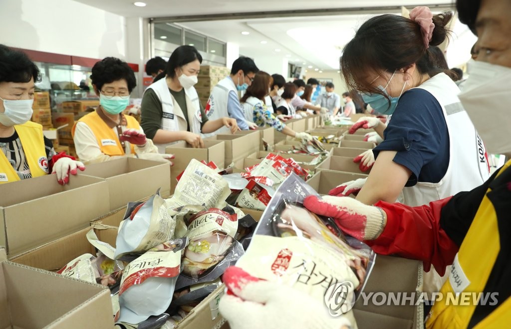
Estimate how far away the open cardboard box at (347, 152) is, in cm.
222.7
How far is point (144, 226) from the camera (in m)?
0.958
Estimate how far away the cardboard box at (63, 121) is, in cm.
470.7
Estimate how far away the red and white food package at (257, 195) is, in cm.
129.2
